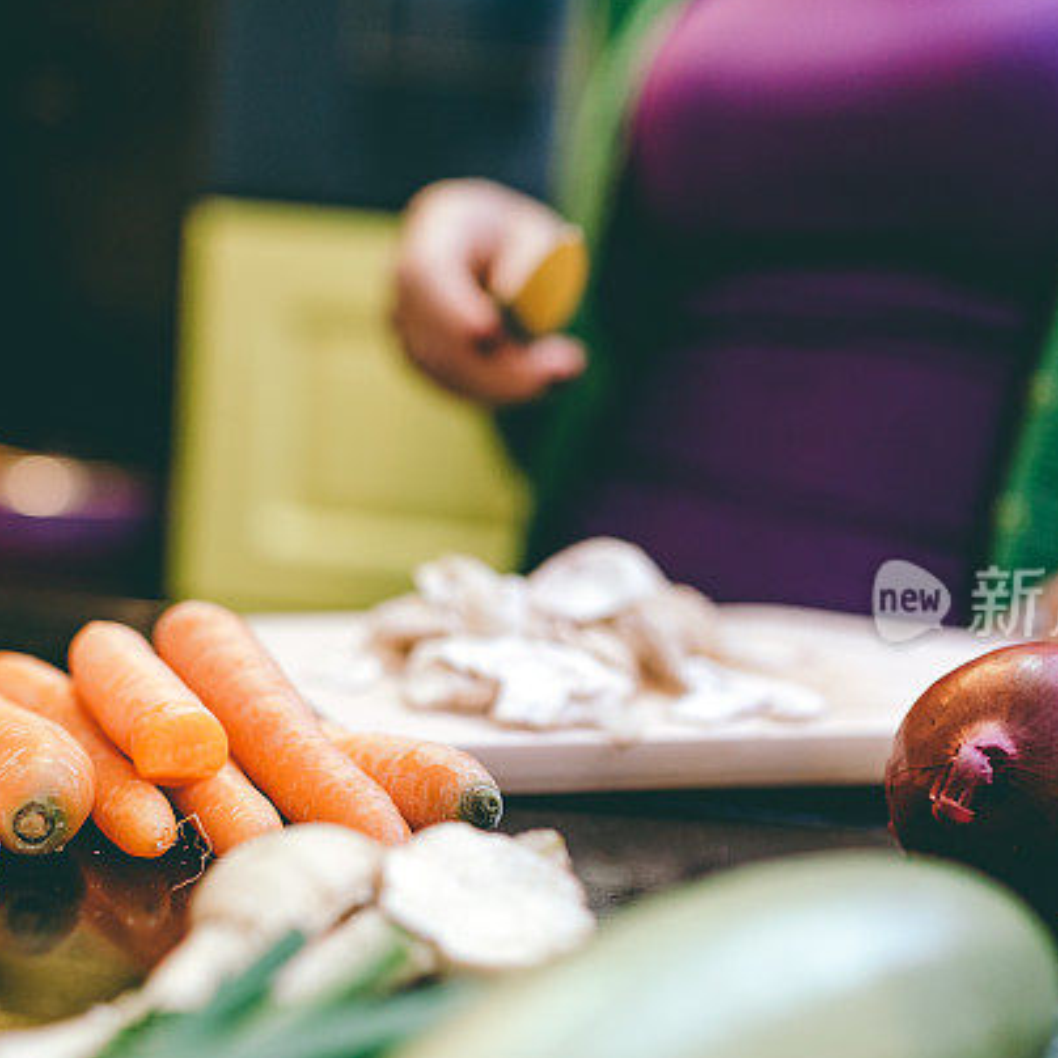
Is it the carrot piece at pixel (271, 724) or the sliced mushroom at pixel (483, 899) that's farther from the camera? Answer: The carrot piece
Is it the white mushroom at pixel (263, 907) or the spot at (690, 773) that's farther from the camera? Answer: The spot at (690, 773)
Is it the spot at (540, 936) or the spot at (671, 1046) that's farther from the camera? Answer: The spot at (540, 936)
